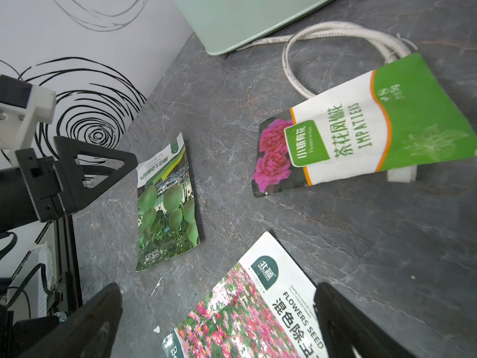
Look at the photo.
Left of the end effector or right of it, where's the packet at (168, 235)? -> Left.
